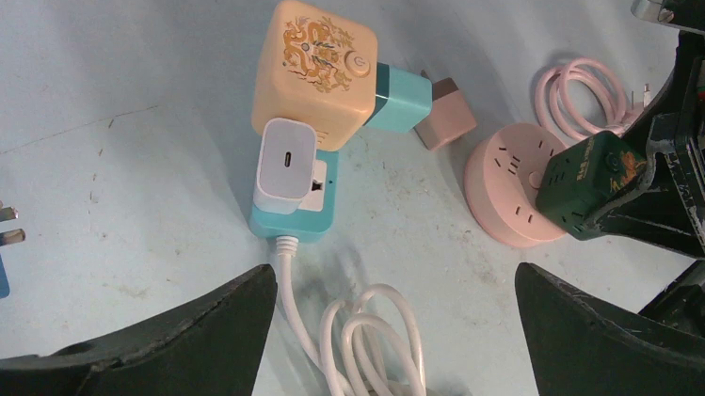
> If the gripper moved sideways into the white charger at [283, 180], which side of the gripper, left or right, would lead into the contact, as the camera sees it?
Left
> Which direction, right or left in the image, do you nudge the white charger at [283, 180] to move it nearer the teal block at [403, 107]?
Right
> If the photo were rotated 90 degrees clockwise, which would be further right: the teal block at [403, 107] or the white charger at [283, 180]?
The teal block
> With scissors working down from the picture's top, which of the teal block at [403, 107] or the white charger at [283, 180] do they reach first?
The teal block
